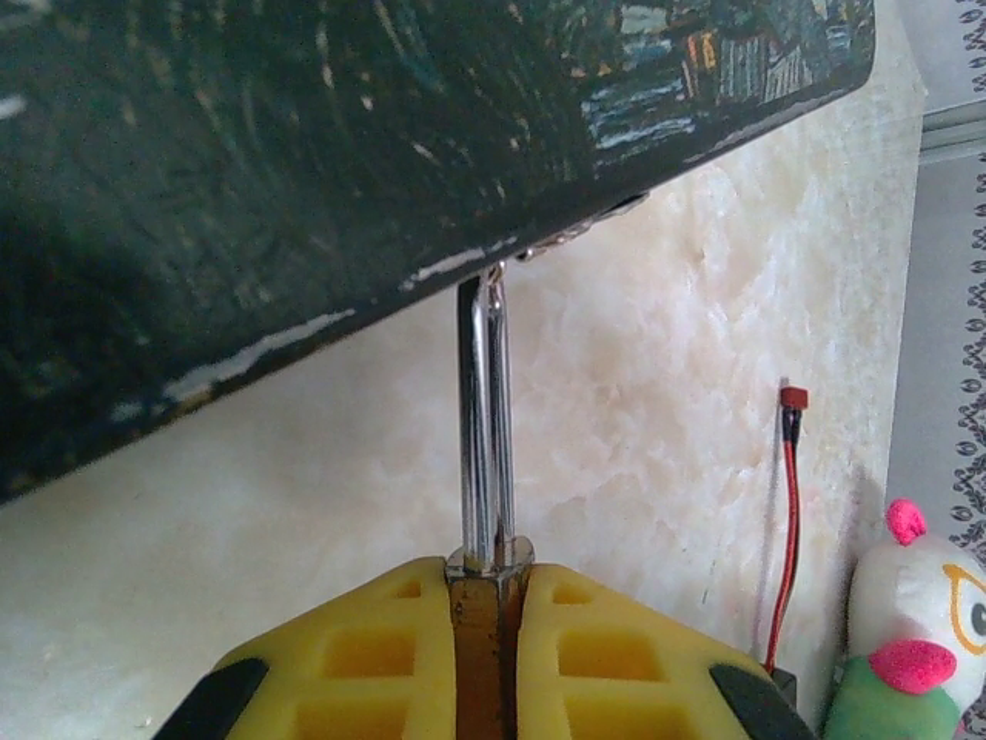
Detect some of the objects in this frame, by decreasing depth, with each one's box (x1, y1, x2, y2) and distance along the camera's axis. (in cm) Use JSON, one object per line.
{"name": "plush toy", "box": [824, 500, 986, 740], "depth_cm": 36.4}
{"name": "red black connector cable", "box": [764, 387, 809, 675], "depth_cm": 32.9}
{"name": "dark green painted board", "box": [0, 0, 875, 500], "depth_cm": 4.3}

